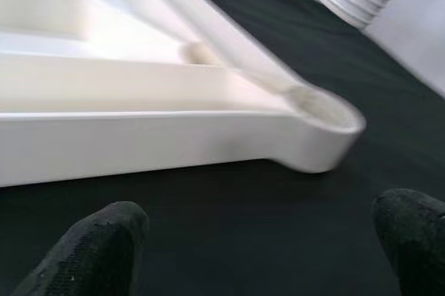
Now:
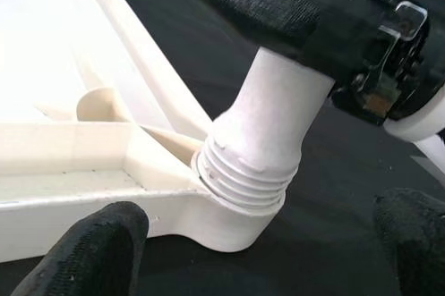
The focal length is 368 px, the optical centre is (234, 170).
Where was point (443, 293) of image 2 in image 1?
on the gripper
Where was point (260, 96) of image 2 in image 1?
moved
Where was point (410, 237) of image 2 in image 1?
on the gripper
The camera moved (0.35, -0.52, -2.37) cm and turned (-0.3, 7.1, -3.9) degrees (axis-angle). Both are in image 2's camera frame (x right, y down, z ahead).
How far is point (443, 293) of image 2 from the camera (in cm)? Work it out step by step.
In image 1: it moves with the camera, so can't triangulate
Depth ≈ 7.0 cm
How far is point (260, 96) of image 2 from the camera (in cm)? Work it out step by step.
In image 1: it moved, so can't triangulate
Depth ≈ 15.3 cm
